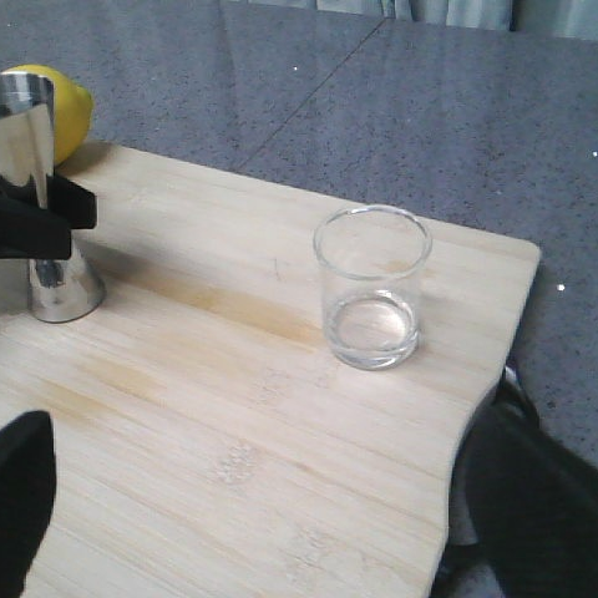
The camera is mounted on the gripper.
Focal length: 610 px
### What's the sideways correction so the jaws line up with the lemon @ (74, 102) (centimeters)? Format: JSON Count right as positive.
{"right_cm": -12.5}

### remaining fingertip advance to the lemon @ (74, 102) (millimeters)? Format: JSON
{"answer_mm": 321}

